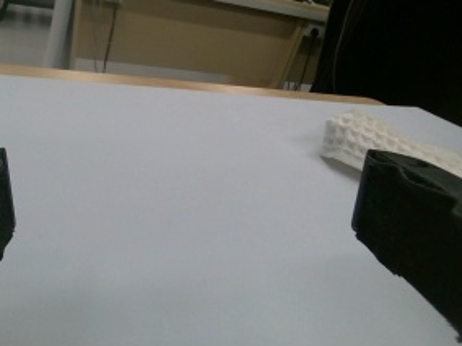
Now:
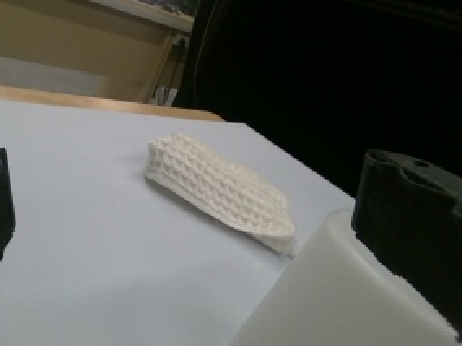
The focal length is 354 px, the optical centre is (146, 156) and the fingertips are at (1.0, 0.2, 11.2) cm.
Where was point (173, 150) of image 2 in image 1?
[356, 126]
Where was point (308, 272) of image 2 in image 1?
out of view
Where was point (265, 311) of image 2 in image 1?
out of view
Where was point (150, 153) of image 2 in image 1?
[328, 131]
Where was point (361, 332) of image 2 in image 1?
out of view
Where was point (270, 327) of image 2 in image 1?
out of view
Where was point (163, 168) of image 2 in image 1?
[346, 145]
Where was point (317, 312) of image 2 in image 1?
out of view
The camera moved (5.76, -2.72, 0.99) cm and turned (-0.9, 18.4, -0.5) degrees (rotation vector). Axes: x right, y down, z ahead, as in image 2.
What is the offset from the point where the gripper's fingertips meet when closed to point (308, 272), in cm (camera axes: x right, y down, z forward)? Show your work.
Same point in image 1: out of view, so can't triangulate
Depth by eye ≈ 16.3 cm
Right of the camera = (x - centre x) * depth / focal length = (308 - 146) * 16.3 / 354 = 7.5 cm
Down from the camera = (y - centre y) * depth / focal length = (272 - 156) * 16.3 / 354 = 5.3 cm
Offset = (right, down, depth) - fingertips = (7.5, 5.3, 16.3) - (1.0, 0.2, 11.2) = (6.5, 5.1, 5.1) cm
Would closing now pinch that exact spot? no
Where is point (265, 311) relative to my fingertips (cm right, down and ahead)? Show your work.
Same point in image 1: out of view, so can't triangulate
Depth by eye ≈ 18.5 cm
Right of the camera = (x - centre x) * depth / focal length = (265 - 146) * 18.5 / 354 = 6.2 cm
Down from the camera = (y - centre y) * depth / focal length = (311 - 156) * 18.5 / 354 = 8.1 cm
Offset = (right, down, depth) - fingertips = (6.2, 8.1, 18.5) - (1.0, 0.2, 11.2) = (5.2, 7.9, 7.3) cm
Would closing now pinch that exact spot? no
